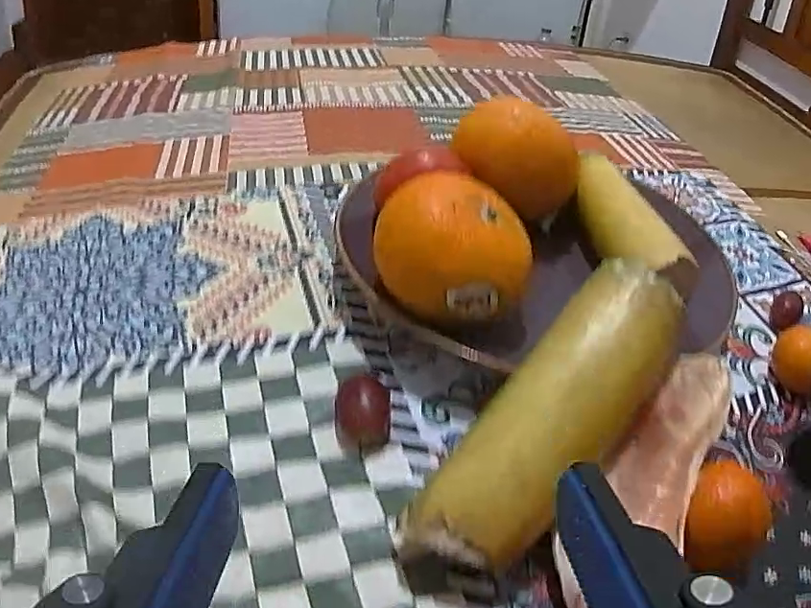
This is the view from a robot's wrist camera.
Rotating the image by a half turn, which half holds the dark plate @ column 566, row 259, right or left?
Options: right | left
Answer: left
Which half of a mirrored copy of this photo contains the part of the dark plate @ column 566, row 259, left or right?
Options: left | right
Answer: left
